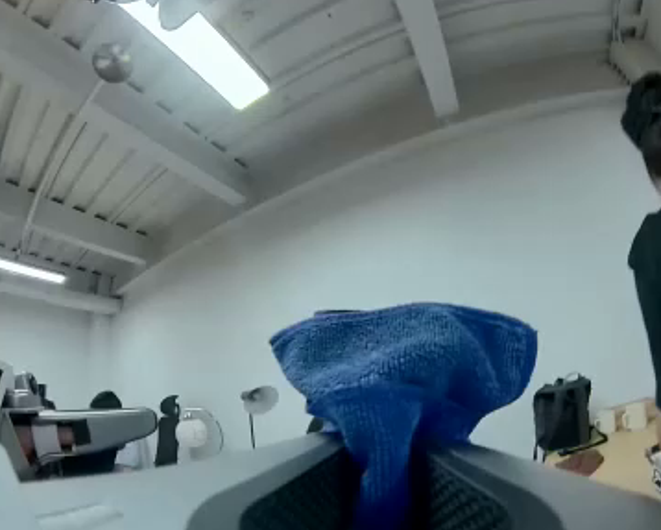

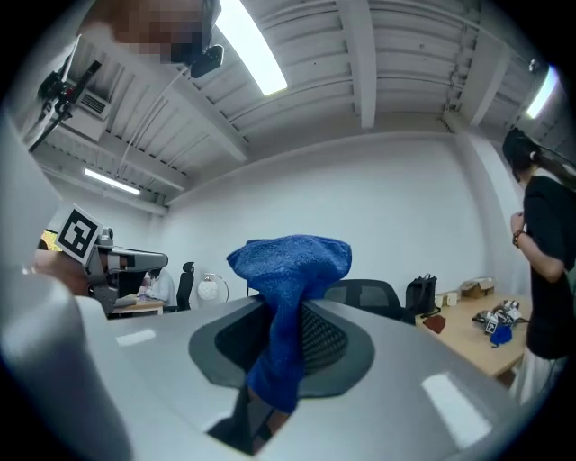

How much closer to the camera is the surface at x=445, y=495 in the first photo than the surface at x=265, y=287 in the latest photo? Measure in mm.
30

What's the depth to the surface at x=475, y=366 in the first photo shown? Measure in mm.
84

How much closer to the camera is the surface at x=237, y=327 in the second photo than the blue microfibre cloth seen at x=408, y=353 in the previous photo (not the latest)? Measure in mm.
26

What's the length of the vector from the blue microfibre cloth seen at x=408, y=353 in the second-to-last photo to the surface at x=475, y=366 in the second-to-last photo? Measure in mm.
25

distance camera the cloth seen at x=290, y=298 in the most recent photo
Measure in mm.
88

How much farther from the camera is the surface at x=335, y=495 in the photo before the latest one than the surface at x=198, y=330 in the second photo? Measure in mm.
30

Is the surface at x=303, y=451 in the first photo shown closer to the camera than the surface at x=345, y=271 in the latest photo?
yes

